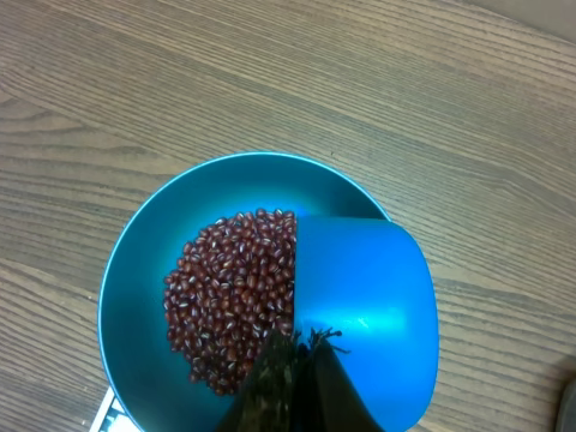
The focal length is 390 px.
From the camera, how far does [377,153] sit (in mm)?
332

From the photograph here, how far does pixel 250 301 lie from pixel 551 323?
0.250 meters

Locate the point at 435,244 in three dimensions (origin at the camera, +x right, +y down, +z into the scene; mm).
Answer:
(122, 23, 317)

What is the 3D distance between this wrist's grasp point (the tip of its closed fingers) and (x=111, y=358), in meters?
0.144

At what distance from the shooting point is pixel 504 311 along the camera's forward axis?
0.307m

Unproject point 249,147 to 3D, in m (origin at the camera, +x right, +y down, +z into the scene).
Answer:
(-0.032, -0.058, 0.329)

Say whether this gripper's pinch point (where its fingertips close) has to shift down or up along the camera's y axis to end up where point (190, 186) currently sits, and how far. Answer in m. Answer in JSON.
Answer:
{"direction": "up", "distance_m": 0.051}

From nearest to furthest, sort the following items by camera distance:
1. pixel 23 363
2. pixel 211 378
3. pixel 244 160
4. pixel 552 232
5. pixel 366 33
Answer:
pixel 244 160 → pixel 211 378 → pixel 23 363 → pixel 552 232 → pixel 366 33

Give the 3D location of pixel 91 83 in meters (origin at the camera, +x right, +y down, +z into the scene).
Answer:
(-0.166, -0.113, 0.336)

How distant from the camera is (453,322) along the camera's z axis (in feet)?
0.998

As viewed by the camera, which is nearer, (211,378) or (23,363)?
(211,378)

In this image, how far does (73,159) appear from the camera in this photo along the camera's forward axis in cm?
32.2

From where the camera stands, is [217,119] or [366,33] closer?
[217,119]

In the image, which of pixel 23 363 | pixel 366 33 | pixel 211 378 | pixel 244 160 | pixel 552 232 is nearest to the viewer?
pixel 244 160

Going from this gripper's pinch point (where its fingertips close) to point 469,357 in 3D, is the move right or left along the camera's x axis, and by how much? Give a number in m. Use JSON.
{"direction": "right", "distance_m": 0.139}

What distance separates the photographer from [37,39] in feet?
1.125

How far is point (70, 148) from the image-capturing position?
1.062ft

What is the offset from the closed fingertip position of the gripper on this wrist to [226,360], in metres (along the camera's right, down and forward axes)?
(-0.042, 0.054, 0.146)

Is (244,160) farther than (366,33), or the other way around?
(366,33)

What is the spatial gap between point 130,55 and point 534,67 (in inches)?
14.60

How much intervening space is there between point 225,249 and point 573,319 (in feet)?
0.945

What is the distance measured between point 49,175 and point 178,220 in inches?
5.76

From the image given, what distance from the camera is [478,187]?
1.076 feet

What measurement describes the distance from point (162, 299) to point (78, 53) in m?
0.235

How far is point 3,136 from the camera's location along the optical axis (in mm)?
324

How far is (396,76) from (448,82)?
48 mm

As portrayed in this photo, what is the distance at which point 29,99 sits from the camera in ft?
1.087
